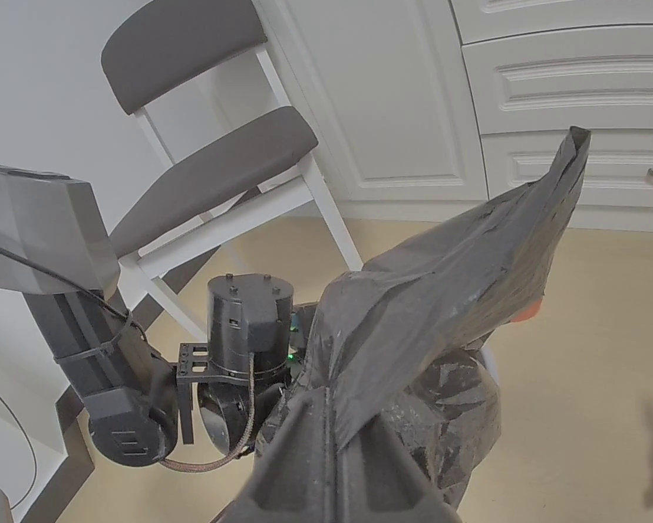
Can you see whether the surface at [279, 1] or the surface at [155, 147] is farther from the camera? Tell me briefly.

I think the surface at [155, 147].

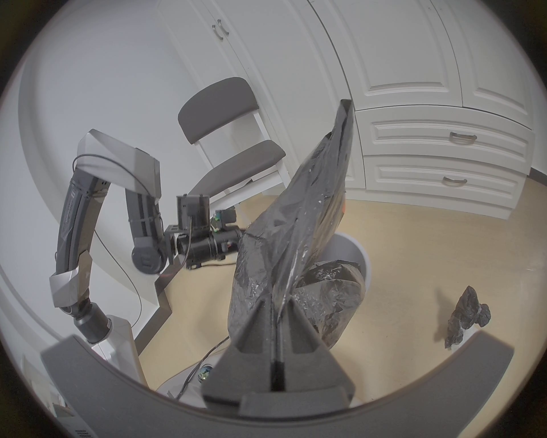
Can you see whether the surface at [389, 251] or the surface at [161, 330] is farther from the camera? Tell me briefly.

I think the surface at [161, 330].

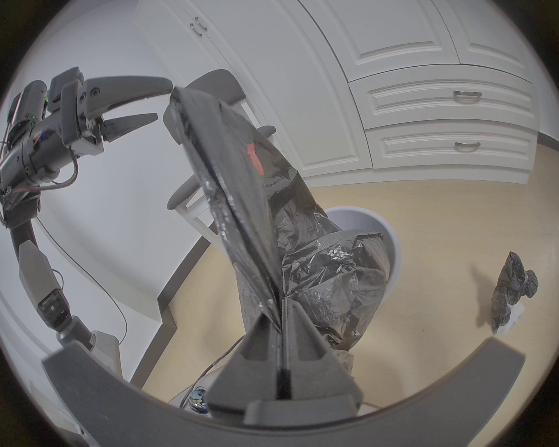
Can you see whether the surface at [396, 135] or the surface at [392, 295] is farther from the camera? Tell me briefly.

I think the surface at [396, 135].

